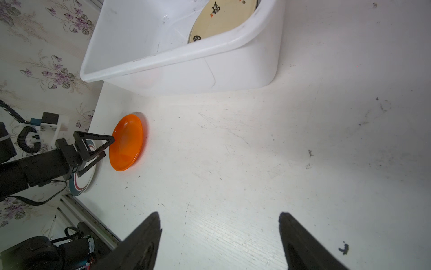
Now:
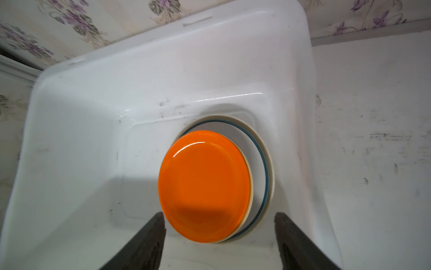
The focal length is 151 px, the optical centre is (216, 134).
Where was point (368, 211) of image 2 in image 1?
[373, 28]
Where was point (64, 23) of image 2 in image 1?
out of view
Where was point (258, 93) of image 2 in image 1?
out of view
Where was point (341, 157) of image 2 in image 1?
out of view
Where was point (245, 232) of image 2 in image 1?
hidden
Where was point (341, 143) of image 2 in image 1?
out of view
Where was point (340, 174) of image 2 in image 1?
[349, 5]
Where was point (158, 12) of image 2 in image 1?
out of view
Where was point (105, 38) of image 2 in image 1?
out of view
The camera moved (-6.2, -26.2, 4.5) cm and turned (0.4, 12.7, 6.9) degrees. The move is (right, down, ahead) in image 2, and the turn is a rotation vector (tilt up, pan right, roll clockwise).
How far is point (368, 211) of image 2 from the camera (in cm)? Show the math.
Same point in image 1: (373, 28)
Lens distortion: small, but non-square pixels can throw off triangulation
Estimated depth ≈ 21.2 cm
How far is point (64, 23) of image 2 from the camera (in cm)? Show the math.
Same point in image 1: out of view, so can't triangulate
Estimated depth ≈ 34.0 cm
